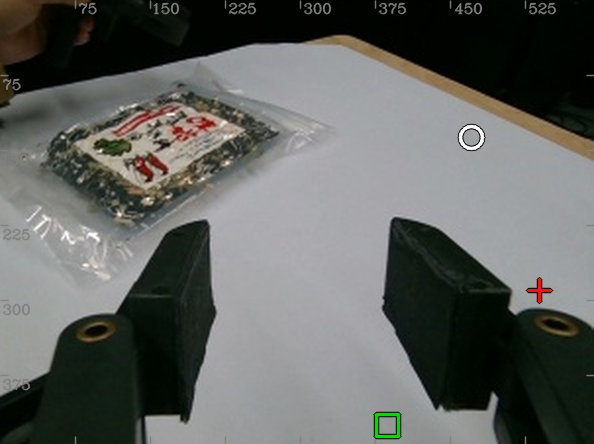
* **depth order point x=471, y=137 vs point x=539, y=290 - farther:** point x=471, y=137
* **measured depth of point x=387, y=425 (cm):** 21.4
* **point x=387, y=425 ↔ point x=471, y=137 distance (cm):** 31.2
